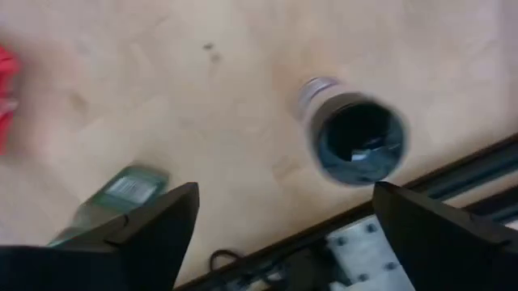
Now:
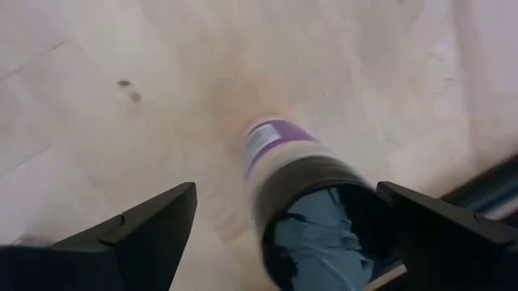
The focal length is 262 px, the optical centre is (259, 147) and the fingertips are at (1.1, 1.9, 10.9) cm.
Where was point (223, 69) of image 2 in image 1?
[284, 36]
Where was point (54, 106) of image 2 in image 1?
[159, 65]
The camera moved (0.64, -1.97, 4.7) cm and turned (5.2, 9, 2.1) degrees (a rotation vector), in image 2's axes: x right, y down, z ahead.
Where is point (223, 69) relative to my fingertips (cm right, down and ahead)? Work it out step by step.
Same point in image 1: (284, 36)
Lens distortion: small
Without the rotation = (284, 36) rotated by (-5.2, -9, -2.1) degrees = (239, 63)
Parallax in x = 239 − 223 = 16 px
Pixels from centre = 239 − 259 = -20 px
Depth = (focal length × move right − pixels from centre × move ahead) ÷ parallax = (262 × 0.64 − (-20) × 4.7) ÷ 16 = (167.68 − (-94)) ÷ 16 = 261.68 ÷ 16 = 16.4 cm
Right of the camera = (x − centre x) × depth ÷ focal length = (223 − 259) × 16.4 ÷ 262 = -2.3 cm
Down from the camera = (y − centre y) × depth ÷ focal length = (69 − 147) × 16.4 ÷ 262 = -4.9 cm
Offset = (right, down, depth) − fingertips = (-2.3, -4.9, 16.4) − (1.1, 1.9, 10.9) = (-3.4, -6.8, 5.5) cm
Between the fingers? no
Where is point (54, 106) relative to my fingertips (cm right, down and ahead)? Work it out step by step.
Same point in image 1: (159, 65)
Lens distortion: small
Without the rotation = (159, 65) rotated by (-5.2, -9, -2.1) degrees = (109, 90)
Parallax in x = 109 − 54 = 55 px
Pixels from centre = 109 − 259 = -150 px
Depth = (focal length × move right − pixels from centre × move ahead) ÷ parallax = (262 × 0.64 − (-150) × 4.7) ÷ 55 = (167.68 − (-705)) ÷ 55 = 872.68 ÷ 55 = 15.9 cm
Right of the camera ≈ -12.6 cm
Down from the camera ≈ -2.5 cm
Offset = (right, down, depth) − fingertips = (-12.6, -2.5, 15.9) − (1.1, 1.9, 10.9) = (-13.7, -4.4, 5.0) cm
Between the fingers? no
